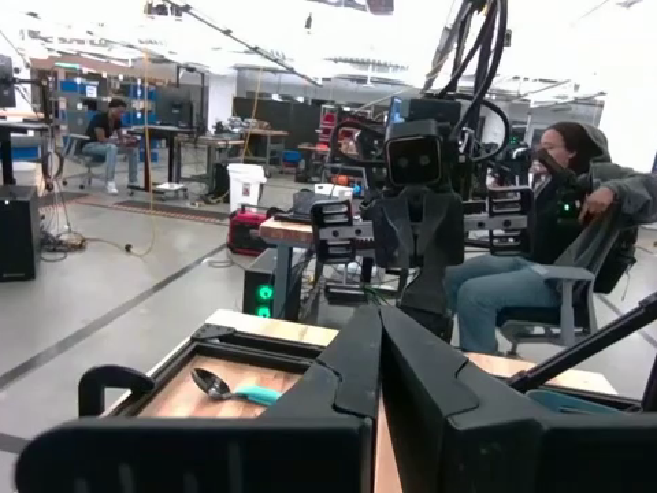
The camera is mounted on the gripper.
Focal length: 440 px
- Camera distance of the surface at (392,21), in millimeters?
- 4821 mm
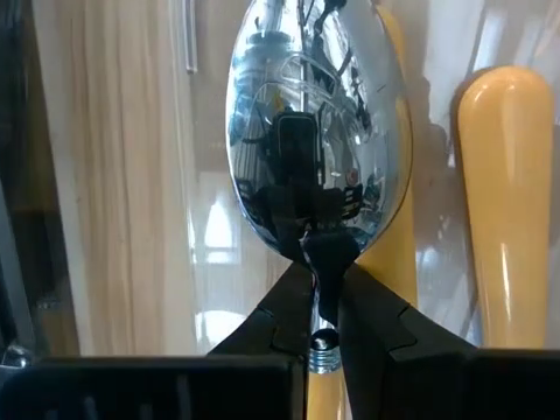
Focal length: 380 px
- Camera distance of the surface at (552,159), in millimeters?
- 91 mm
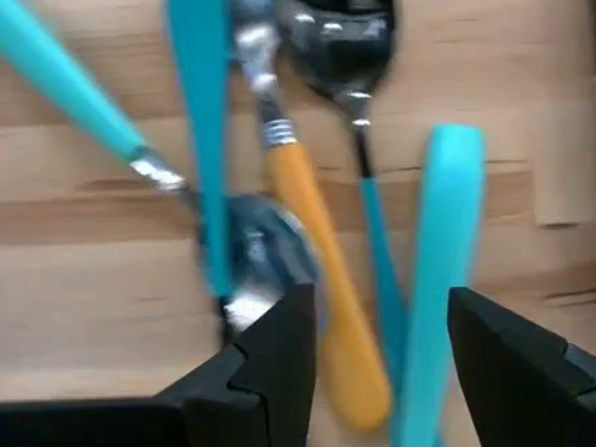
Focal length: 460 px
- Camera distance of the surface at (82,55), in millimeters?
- 180 mm
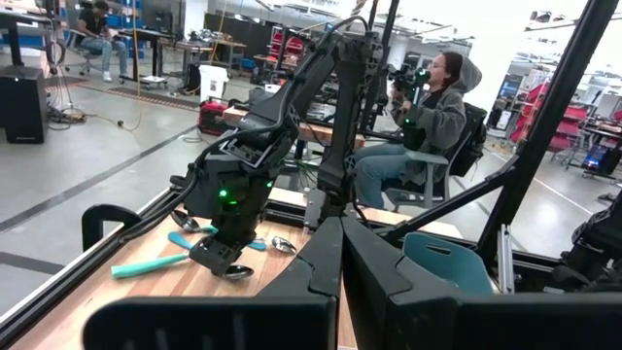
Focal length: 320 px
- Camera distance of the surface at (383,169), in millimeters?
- 1735 mm
